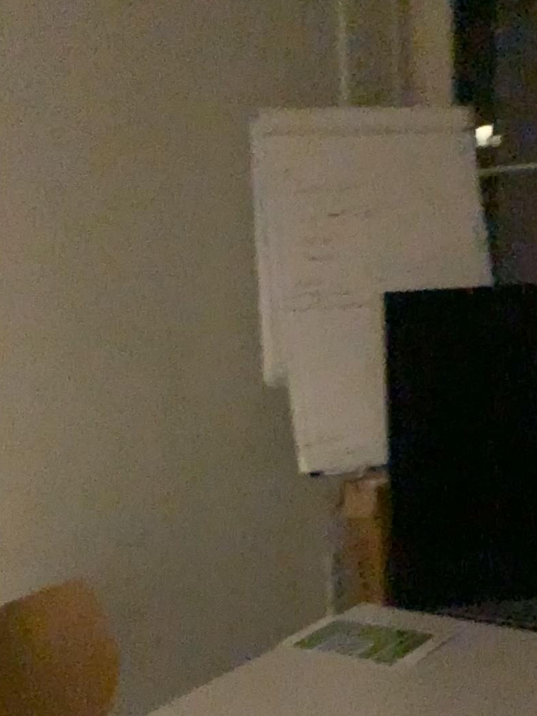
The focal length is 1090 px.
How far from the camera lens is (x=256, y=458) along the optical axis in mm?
3597

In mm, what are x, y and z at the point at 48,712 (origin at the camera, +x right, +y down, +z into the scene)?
(-451, 726, 2182)

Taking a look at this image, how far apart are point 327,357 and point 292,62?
1177 mm

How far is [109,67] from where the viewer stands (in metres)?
3.01

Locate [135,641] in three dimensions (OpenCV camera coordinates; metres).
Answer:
(-0.39, 0.83, 3.13)

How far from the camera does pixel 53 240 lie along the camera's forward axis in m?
2.83

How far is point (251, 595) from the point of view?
3560 mm

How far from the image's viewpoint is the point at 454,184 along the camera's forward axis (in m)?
3.41

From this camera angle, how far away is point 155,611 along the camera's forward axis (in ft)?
10.5

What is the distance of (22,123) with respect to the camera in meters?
2.74

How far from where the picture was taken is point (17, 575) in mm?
2721

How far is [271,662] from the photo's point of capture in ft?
6.79

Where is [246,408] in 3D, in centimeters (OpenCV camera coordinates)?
(-7, 16, 355)

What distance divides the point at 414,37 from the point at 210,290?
5.26 ft
